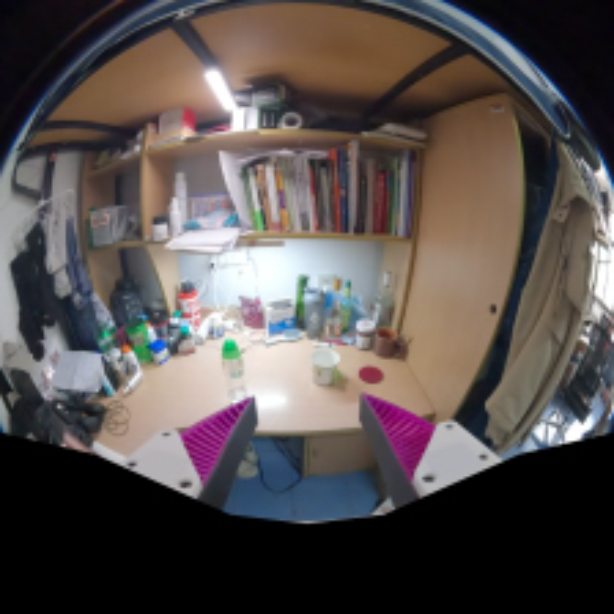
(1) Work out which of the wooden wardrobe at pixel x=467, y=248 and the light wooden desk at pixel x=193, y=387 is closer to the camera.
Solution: the wooden wardrobe
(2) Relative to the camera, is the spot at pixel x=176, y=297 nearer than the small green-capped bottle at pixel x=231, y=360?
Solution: no
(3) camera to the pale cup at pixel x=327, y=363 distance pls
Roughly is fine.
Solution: approx. 822 mm
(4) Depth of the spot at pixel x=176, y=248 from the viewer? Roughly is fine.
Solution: approx. 664 mm
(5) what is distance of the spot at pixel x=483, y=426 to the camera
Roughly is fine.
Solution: approx. 512 mm
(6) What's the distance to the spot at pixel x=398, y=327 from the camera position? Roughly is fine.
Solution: approx. 963 mm
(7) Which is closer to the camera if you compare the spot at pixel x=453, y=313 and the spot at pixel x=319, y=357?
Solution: the spot at pixel x=453, y=313
